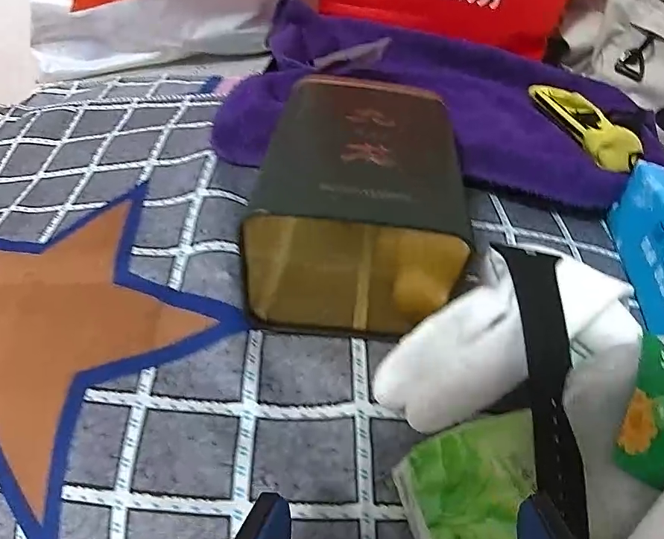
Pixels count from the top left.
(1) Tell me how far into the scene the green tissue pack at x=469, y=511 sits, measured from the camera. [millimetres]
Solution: I'd estimate 117 millimetres.
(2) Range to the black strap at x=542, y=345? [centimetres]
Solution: 14.2 centimetres from the camera.
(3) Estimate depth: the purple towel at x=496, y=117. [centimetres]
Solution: 34.4 centimetres or so.
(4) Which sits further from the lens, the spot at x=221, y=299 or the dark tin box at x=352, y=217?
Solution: The spot at x=221, y=299 is deeper.
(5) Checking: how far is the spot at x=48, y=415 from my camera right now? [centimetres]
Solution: Close to 15.0 centimetres.
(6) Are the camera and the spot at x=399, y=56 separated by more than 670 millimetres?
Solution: No.
